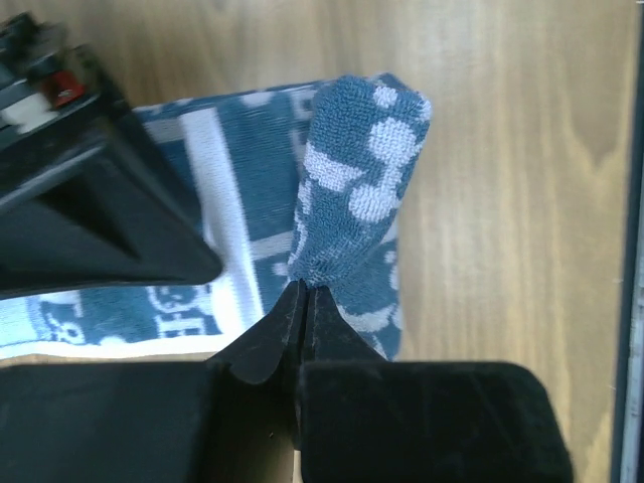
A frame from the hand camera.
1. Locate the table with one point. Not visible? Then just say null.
x=523, y=151
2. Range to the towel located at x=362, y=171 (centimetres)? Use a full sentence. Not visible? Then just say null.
The towel located at x=362, y=171 is at a depth of 12 centimeters.
